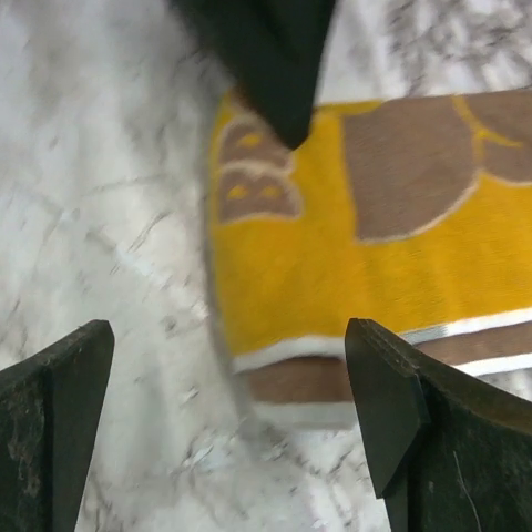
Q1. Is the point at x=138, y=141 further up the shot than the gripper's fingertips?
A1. Yes.

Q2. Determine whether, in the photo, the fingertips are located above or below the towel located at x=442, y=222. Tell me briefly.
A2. In the photo, the fingertips are below the towel located at x=442, y=222.

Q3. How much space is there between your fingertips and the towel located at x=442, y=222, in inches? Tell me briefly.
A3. About 5.0 inches straight-line.

